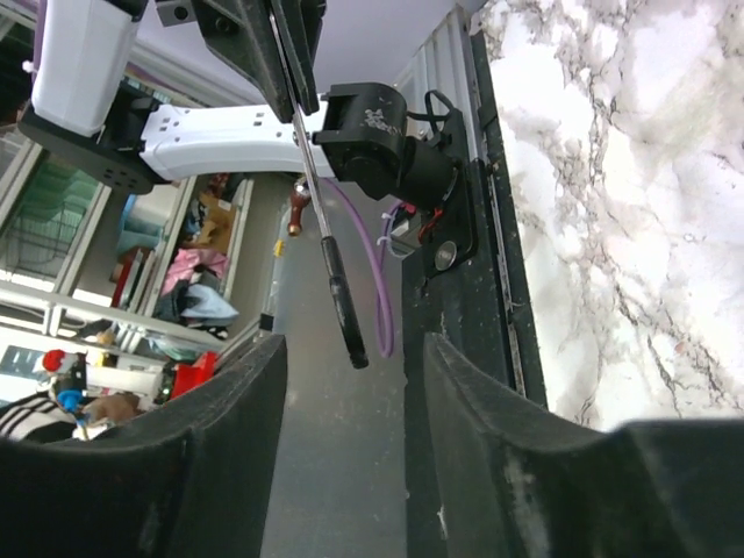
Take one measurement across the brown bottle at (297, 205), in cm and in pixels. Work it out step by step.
Physical size ≈ 9.2 cm
Edges: (289, 234), (304, 185)
Size in the image = √((304 − 289)² + (234 − 185)²) = 51 px
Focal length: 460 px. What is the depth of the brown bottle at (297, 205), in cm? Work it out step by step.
Distance from the camera = focal length × physical size / size in the image = 460 × 9.2 / 51 = 83.0 cm
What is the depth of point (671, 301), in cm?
26.1
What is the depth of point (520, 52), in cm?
45.7
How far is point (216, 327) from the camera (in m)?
2.085
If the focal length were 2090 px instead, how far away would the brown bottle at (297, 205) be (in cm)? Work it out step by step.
Distance from the camera = focal length × physical size / size in the image = 2090 × 9.2 / 51 = 377.0 cm
